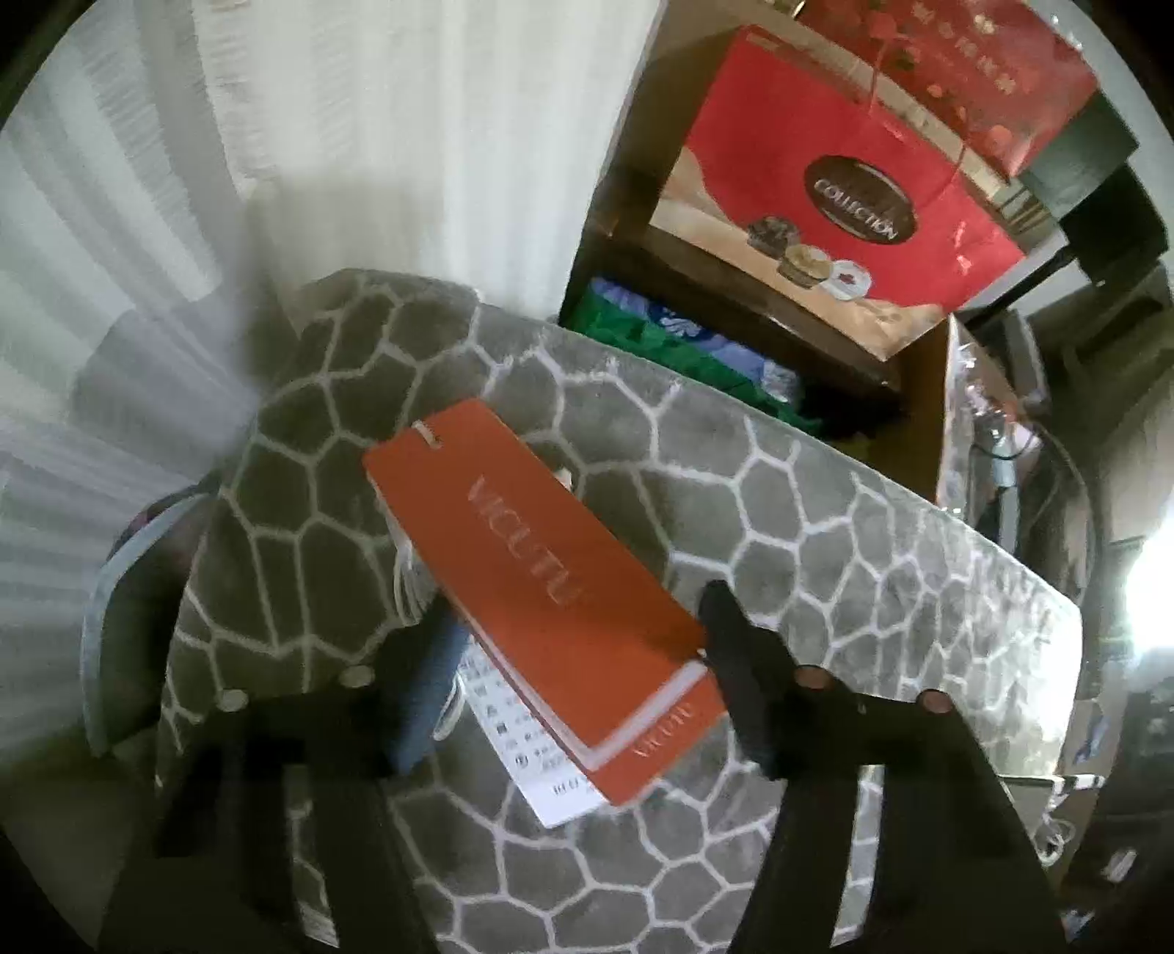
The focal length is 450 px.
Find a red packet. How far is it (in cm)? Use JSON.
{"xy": [585, 634], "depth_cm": 9.7}
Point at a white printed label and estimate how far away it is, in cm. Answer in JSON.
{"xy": [548, 780], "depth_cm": 11.5}
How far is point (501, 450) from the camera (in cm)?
12.7
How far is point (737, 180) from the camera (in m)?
0.332
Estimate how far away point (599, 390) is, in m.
0.152
